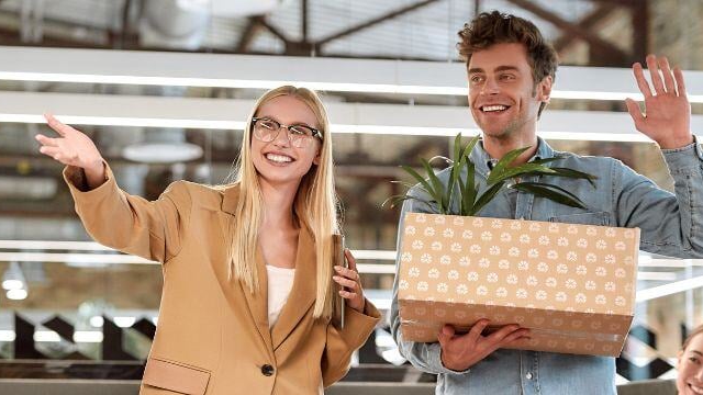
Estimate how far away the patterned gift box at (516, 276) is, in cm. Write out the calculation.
Opposite edges: (396, 277), (636, 294)
Real span ≈ 37.8 cm
Span in the image = √((636 − 396)² + (294 − 277)²) = 241 px
Focal length ≈ 1290 px
Distance = focal length × real span ÷ span in the image = 1290 × 37.8 ÷ 241 = 202.3 cm
